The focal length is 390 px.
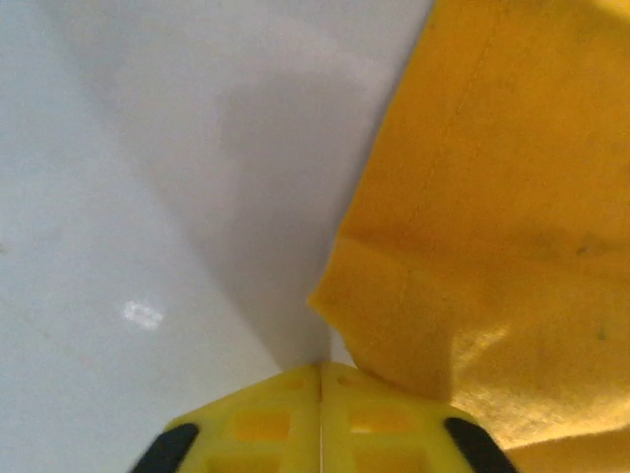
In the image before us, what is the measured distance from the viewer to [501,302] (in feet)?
0.26

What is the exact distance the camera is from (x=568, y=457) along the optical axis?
93 mm

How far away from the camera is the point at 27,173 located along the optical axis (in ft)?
0.24

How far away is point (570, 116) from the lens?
0.08m

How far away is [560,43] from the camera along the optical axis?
0.07 m

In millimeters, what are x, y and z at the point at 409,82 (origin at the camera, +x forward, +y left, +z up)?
(75, -18, 30)

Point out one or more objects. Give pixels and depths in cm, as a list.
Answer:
- mustard-yellow t-shirt (493, 197): 8.0 cm

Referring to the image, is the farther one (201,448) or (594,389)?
(594,389)

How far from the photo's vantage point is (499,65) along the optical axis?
7.4 cm

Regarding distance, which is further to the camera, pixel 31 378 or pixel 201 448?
pixel 31 378

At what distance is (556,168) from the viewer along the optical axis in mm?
79

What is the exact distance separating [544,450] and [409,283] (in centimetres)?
5.8

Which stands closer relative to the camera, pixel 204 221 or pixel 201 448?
pixel 201 448

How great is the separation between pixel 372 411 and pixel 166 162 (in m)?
0.06

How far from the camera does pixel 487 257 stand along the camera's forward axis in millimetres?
81

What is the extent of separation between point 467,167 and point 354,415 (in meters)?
0.05

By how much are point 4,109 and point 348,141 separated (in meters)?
0.07

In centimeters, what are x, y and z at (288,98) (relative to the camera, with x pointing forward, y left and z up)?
(7.4, 0.5, 2.6)
